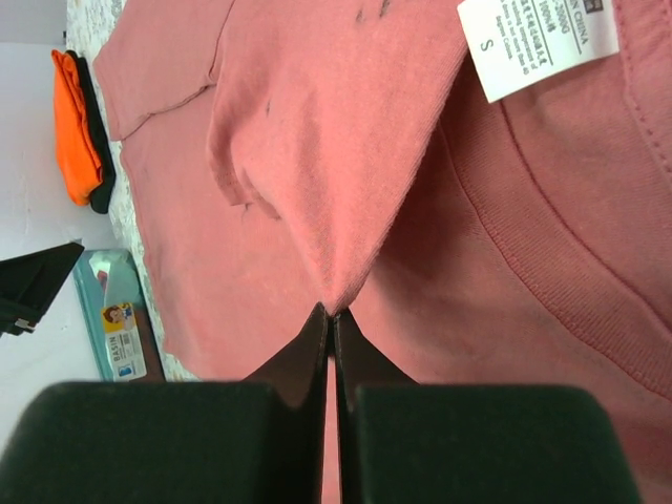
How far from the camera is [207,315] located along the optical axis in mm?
412

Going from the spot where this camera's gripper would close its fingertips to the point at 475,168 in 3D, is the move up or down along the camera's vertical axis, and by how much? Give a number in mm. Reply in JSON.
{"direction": "up", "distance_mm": 48}

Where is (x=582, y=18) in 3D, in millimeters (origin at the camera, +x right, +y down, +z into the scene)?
(56, -54, 92)

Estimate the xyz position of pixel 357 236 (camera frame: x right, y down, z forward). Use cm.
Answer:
(0.7, -0.7, 14.4)

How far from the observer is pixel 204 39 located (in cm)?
27.3

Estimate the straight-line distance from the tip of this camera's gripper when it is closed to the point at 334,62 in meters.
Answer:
0.10

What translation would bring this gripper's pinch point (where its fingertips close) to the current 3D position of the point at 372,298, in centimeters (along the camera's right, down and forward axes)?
(1.8, 0.0, 4.3)

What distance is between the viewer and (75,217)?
2.754 feet

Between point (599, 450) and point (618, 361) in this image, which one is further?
point (618, 361)

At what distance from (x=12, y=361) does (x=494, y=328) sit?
923 mm

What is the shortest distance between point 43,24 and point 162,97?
0.64m

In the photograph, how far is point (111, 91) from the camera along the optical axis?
51.7 cm

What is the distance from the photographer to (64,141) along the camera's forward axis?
0.71 meters

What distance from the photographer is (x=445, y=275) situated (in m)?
0.15

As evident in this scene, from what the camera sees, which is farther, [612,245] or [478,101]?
[478,101]

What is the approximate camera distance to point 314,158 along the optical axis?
166mm

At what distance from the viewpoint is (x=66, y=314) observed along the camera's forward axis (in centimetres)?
81.9

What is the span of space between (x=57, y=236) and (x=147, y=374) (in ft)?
1.20

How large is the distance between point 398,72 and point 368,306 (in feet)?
0.34

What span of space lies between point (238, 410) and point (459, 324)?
13.3 cm

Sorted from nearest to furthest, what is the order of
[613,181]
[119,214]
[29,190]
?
[613,181], [119,214], [29,190]

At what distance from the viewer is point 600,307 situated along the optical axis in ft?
0.37

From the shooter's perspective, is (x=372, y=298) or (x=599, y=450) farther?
(x=372, y=298)

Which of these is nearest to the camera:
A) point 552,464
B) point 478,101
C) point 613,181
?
point 552,464

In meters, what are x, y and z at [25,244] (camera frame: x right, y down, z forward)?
(-0.601, -0.024, 0.789)

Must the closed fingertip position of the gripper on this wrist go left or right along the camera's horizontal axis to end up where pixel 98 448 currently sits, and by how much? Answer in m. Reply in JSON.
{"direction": "left", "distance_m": 0.017}

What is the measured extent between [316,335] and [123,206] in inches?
26.67
